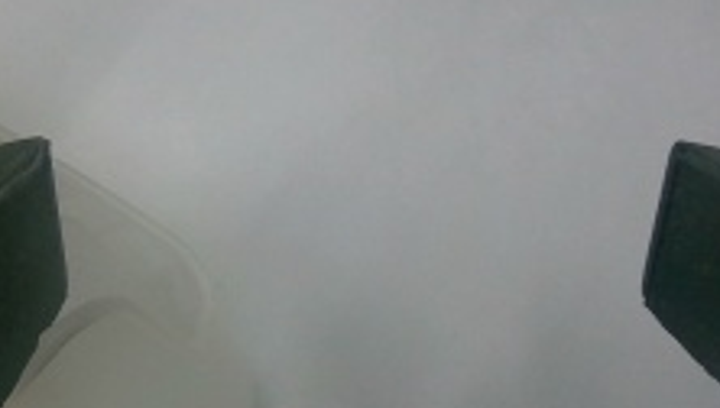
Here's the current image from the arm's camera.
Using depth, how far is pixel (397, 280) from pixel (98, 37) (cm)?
Roughly 16.4 cm.
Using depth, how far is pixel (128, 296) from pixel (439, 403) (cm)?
Roughly 9.3 cm.
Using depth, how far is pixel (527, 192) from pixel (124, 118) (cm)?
Roughly 13.8 cm.
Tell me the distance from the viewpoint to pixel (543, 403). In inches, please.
I'd say 6.3 in.
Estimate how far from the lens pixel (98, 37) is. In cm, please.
Estimated at 26.9 cm.
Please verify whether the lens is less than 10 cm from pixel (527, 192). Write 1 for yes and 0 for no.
0
